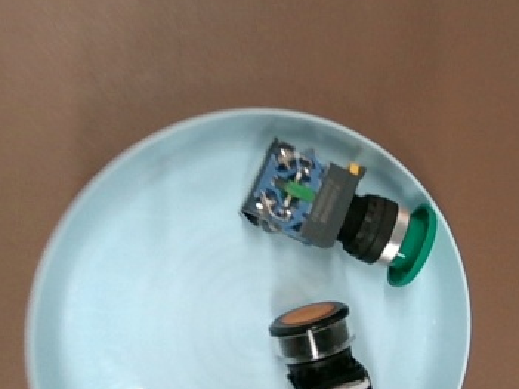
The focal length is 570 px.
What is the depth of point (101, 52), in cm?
24.1
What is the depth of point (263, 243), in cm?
25.5
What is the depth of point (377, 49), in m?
0.267
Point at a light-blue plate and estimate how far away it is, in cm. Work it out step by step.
Location: (158, 292)
Endpoints: (27, 330), (469, 330)
Span in the image = 469 - 27 = 442 px
Actual span: about 18.4 cm
Distance = focal length * actual span / span in the image = 570 * 18.4 / 442 = 23.7 cm
